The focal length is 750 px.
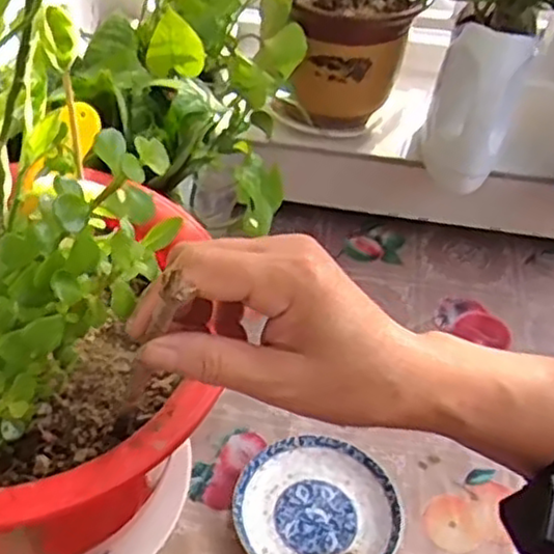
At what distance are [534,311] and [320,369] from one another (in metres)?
0.694

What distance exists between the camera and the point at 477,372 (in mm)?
325

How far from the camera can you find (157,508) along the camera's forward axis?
1.787ft

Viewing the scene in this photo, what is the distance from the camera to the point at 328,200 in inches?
38.55

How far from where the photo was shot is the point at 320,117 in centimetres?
90.2

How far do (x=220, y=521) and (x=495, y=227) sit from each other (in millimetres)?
521

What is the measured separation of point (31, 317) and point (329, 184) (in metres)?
0.688

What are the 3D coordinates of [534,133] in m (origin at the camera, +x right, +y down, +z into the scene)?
(0.317, -0.177, 0.957)

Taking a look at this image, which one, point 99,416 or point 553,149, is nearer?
point 99,416

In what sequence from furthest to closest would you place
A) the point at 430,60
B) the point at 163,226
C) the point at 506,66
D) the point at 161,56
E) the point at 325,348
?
the point at 430,60
the point at 506,66
the point at 161,56
the point at 163,226
the point at 325,348

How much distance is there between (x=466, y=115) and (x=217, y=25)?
290 mm

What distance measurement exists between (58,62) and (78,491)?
203mm

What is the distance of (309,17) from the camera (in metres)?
0.802

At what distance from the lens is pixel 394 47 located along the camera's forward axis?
828 millimetres

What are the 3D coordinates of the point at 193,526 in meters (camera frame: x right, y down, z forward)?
(-0.079, 0.236, 0.696)

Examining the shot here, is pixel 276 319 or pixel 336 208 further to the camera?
pixel 336 208

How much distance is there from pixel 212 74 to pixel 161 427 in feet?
1.608

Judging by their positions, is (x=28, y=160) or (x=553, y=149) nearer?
(x=28, y=160)

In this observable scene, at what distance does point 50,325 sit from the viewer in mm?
311

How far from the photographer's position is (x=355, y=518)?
70.1 cm

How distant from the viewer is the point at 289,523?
69.7 cm

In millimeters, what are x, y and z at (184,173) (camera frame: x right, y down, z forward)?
(-71, -79, 569)

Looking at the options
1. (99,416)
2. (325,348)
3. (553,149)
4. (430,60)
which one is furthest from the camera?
(430,60)
